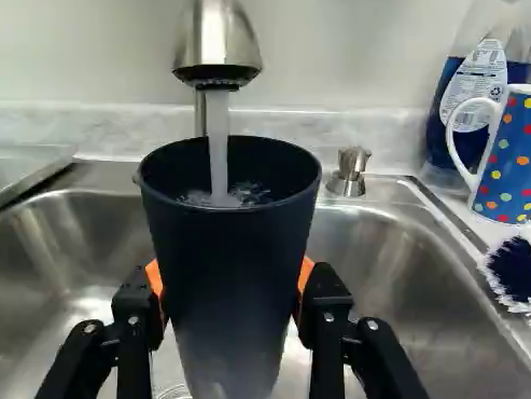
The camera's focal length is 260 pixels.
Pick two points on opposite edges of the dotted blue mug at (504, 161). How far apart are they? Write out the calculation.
Physical span ≈ 13.8 cm
Edge pixels: (504, 98), (504, 222)
Span in the image = 222 − 98 = 124 px
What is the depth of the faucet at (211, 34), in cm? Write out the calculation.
Physical span ≈ 4.1 cm
Edge pixels: (175, 46), (249, 22)
Span in the image = √((249 − 175)² + (46 − 22)²) = 78 px
Depth = focal length × physical span ÷ span in the image = 260 × 4.1 ÷ 78 = 13.7 cm
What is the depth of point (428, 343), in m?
0.27
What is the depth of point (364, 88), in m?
0.40
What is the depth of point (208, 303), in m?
0.10
